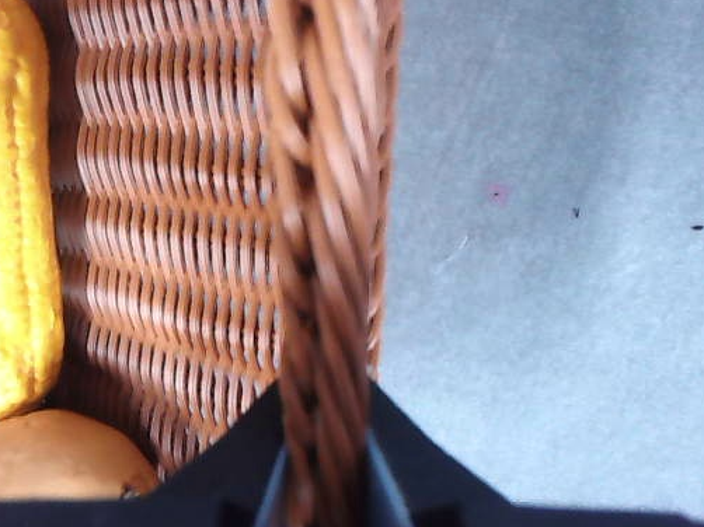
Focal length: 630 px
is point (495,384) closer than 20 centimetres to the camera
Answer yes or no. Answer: no
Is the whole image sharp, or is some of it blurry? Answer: Partly blurry, mainly up close
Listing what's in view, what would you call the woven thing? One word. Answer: basket
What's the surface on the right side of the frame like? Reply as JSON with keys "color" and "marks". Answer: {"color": "grey-blue", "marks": "a few small dark specks and a pinkish spot"}
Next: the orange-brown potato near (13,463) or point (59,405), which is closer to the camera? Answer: the orange-brown potato near (13,463)
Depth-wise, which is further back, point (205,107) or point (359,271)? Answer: point (205,107)
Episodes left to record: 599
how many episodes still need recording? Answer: 599 episodes
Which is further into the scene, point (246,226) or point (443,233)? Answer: point (443,233)
